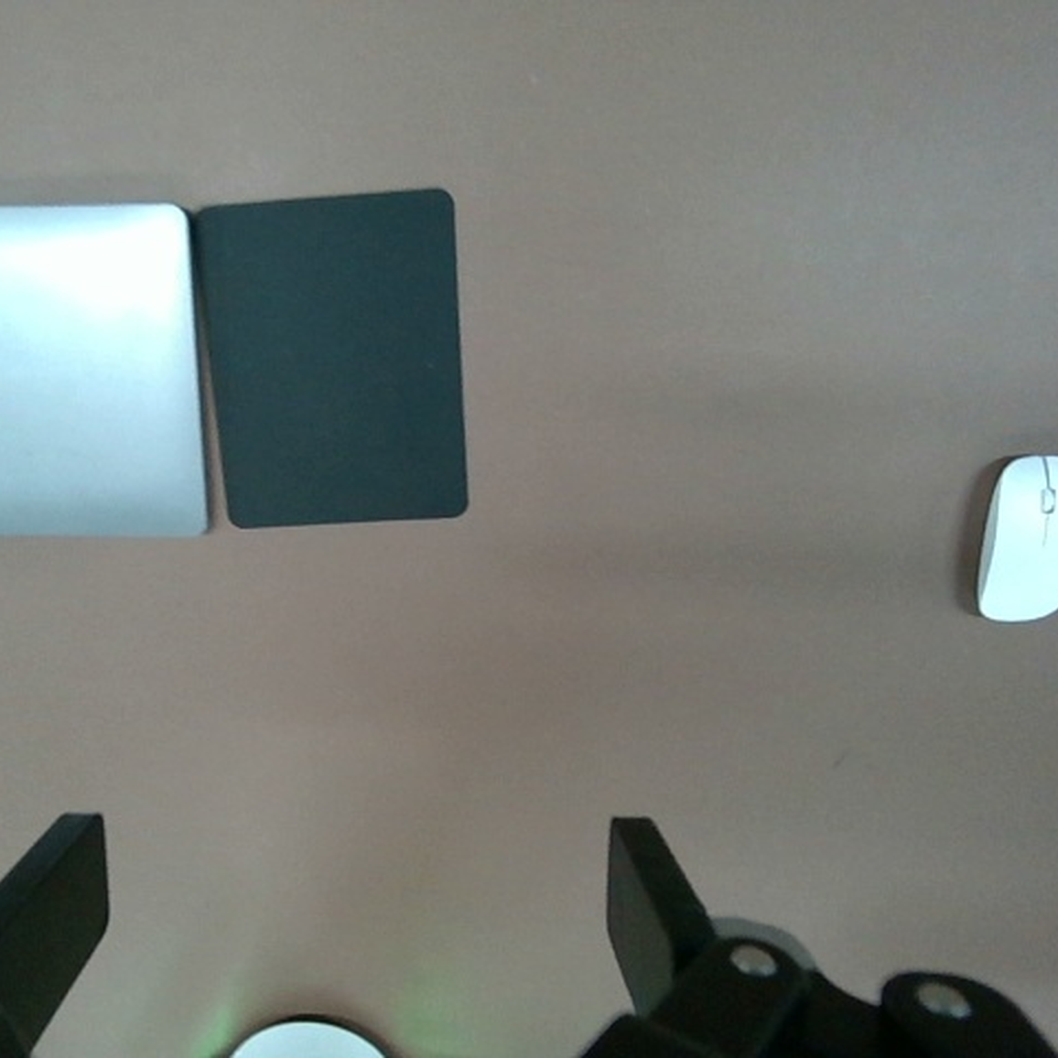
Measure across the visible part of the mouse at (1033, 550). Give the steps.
Actual span ~ 11.0 cm
Edge pixels: (1022, 620), (1049, 457)
Span in the image = sqrt((1049 - 1022)**2 + (620 - 457)**2) = 165 px
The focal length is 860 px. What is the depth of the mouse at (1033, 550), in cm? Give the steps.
Depth = focal length * actual span / span in the image = 860 * 11.0 / 165 = 57.3 cm
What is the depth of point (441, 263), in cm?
53.0
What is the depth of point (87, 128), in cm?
51.5
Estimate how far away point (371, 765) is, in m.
0.628
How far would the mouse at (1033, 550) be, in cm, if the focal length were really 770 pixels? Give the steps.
Depth = focal length * actual span / span in the image = 770 * 11.0 / 165 = 51.3 cm
